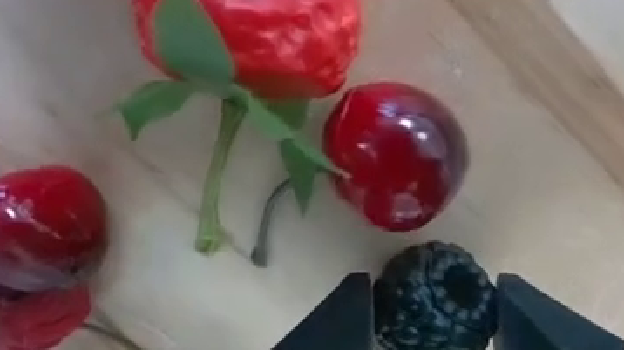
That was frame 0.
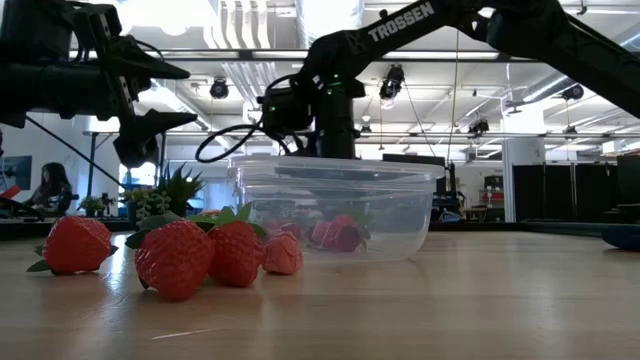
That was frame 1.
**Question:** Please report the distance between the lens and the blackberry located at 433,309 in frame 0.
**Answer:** Around 3.9 inches

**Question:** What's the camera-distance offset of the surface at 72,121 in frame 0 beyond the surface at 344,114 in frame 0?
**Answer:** Around 0.9 inches

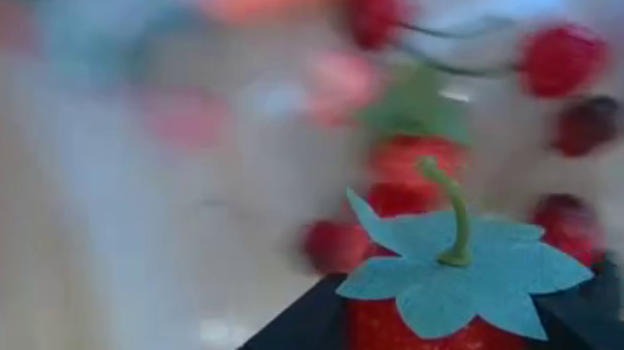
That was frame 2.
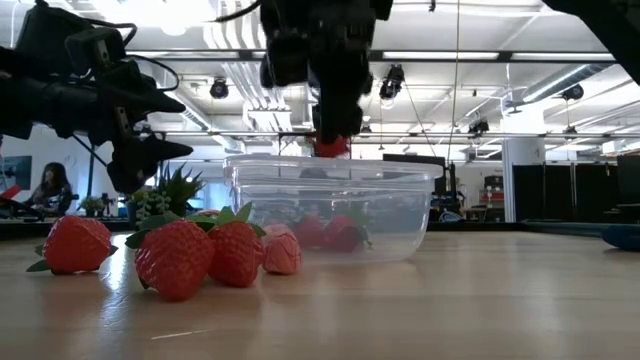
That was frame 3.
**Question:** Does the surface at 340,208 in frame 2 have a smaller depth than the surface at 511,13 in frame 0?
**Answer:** No

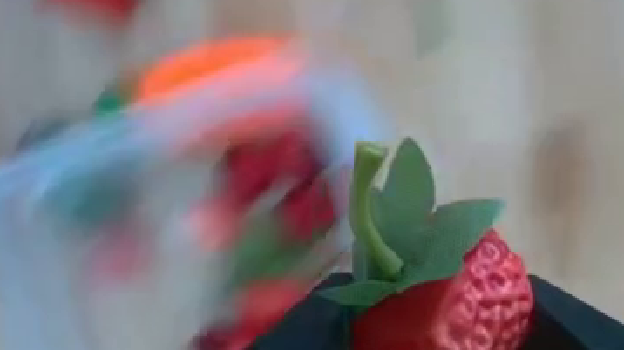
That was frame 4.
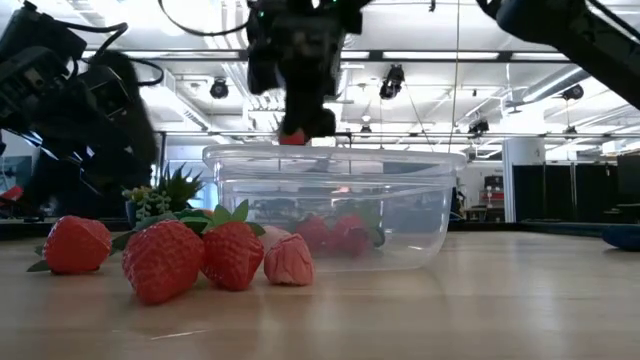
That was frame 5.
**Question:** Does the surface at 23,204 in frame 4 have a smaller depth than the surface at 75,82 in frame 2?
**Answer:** No

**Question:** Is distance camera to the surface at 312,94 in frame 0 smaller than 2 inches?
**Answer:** No

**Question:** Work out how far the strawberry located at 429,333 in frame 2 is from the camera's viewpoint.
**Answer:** Around 3.4 inches

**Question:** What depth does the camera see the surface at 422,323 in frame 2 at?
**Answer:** Around 3.4 inches

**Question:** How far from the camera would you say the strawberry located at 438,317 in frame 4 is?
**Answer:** Around 3.2 inches

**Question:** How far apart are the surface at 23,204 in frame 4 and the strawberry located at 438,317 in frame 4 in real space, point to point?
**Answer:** Around 11.8 inches

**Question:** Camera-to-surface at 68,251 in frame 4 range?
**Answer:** Around 12.5 inches

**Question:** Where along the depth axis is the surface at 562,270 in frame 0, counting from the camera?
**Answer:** Around 4.3 inches

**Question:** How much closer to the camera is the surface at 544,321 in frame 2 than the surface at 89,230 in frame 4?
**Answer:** 8.8 inches

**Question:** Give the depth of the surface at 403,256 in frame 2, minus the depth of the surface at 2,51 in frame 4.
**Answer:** -8.8 inches

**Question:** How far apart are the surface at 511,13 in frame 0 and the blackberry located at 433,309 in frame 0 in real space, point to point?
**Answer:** Around 2.1 inches

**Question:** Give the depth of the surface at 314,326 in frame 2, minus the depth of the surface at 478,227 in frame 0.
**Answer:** -1.2 inches

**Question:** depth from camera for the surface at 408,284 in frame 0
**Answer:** Around 4.0 inches

